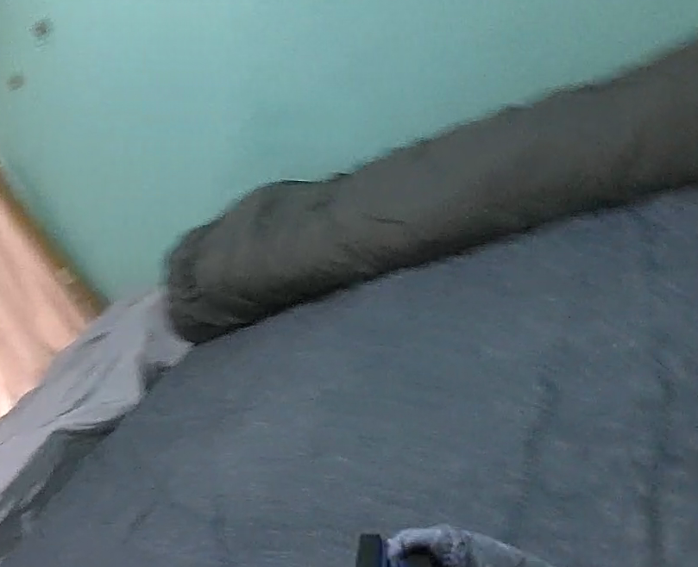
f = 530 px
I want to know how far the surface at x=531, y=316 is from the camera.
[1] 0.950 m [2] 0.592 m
[2] 0.592 m
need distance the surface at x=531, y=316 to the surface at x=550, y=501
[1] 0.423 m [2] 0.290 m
[2] 0.290 m
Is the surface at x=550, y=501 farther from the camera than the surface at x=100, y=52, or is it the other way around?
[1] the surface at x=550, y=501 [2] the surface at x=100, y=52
[2] the surface at x=100, y=52
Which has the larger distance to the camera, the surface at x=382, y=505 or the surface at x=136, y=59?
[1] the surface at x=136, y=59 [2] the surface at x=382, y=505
[1] the surface at x=136, y=59
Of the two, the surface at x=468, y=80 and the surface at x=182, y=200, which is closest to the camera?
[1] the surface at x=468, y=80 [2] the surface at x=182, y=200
[1] the surface at x=468, y=80
